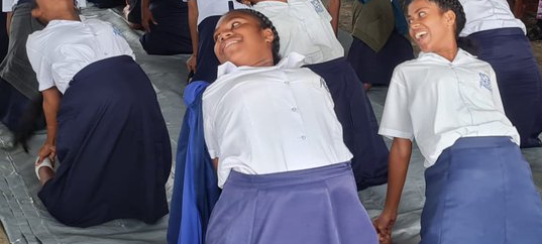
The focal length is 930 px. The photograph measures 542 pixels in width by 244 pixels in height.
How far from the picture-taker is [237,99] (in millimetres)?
2997

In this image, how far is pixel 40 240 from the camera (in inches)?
167

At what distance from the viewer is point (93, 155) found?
14.3 feet

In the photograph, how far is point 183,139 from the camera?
3.27m

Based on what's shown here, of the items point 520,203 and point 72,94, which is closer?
point 520,203

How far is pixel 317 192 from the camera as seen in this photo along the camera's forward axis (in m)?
2.98

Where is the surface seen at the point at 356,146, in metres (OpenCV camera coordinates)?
(0.44, 0.13, 4.80)

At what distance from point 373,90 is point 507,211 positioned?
3.05 meters

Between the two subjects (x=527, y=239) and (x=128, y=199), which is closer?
(x=527, y=239)

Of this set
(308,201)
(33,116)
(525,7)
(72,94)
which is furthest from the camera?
(525,7)

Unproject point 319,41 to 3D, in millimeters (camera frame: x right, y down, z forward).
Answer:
(248, -410, 4745)

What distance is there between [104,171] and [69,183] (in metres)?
0.17

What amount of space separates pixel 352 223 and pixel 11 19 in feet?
10.7

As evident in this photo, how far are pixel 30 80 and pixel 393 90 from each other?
2.40 metres

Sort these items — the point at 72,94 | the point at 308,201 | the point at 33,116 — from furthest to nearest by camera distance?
the point at 33,116
the point at 72,94
the point at 308,201

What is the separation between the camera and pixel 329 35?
479 centimetres

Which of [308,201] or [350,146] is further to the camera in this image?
[350,146]

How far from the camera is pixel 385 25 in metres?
6.06

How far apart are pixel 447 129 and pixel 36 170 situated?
2317 millimetres

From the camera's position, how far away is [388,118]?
141 inches

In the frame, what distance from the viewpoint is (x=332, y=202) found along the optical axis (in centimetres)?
300

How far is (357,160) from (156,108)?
1063 millimetres

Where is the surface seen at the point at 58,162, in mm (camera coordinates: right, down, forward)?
(-1014, 194, 4629)
